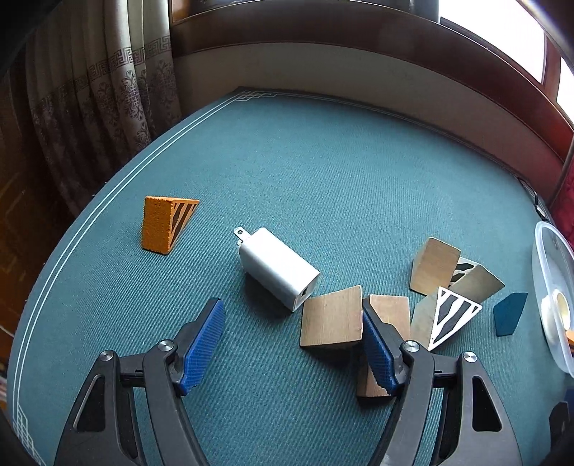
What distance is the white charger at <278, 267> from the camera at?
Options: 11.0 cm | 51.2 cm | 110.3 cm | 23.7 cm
11.0 cm
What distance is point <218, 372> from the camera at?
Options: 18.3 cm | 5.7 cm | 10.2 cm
10.2 cm
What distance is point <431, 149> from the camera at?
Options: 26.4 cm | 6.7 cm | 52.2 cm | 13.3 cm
26.4 cm
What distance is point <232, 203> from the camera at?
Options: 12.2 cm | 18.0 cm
18.0 cm
